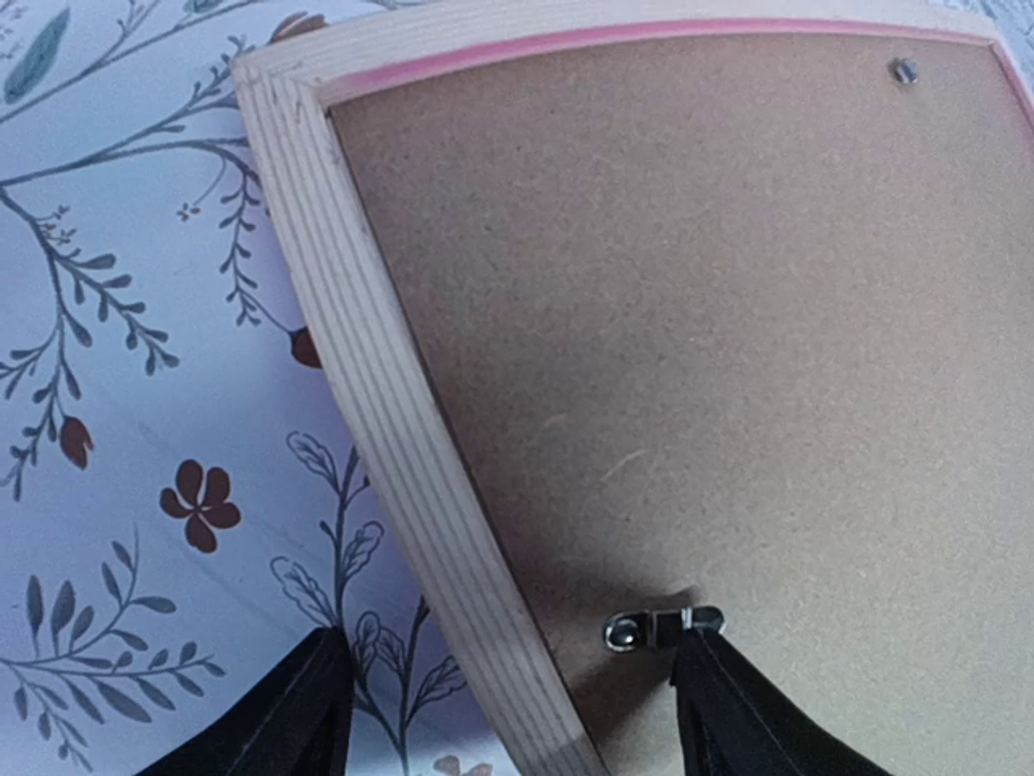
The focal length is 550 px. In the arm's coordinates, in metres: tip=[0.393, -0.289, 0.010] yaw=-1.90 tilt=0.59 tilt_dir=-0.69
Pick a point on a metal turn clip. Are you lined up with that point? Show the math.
Metal turn clip: at (661, 628)
Spot straight below the gripper: (513, 659)
Error right in the image ≈ 0.028 m
Error up in the image ≈ 0.004 m
Image right, in the arm's axes = (cos(yaw), sin(yaw)) = (cos(-1.90), sin(-1.90)) = (-0.323, -0.946)
Image up, in the arm's axes = (-sin(yaw), cos(yaw)) = (0.946, -0.323)
Move = error right * image right + error up * image up = 0.028 * (-0.323, -0.946) + 0.004 * (0.946, -0.323) = (-0.005, -0.028) m
Target = tip + move = (0.393, -0.289) + (-0.005, -0.028) = (0.388, -0.317) m
Length of the move = sqrt((-0.005)^2 + (-0.028)^2) = 0.028 m
Lined up (within 0.02 m)? 0.028 >= 0.02, so no
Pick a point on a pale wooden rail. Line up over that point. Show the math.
Pale wooden rail: at (380, 406)
Spot straight below the gripper: (513, 659)
Error right in the image ≈ -0.023 m
Error up in the image ≈ 0.046 m
Image right, in the arm's axes = (cos(yaw), sin(yaw)) = (cos(-1.90), sin(-1.90)) = (-0.323, -0.946)
Image up, in the arm's axes = (-sin(yaw), cos(yaw)) = (0.946, -0.323)
Move = error right * image right + error up * image up = -0.023 * (-0.323, -0.946) + 0.046 * (0.946, -0.323) = (0.051, 0.007) m
Target = tip + move = (0.393, -0.289) + (0.051, 0.007) = (0.444, -0.282) m
Length of the move = sqrt(0.051^2 + 0.007^2) = 0.051 m
Lined up already (within 0.02 m)? 0.051 >= 0.02, so no
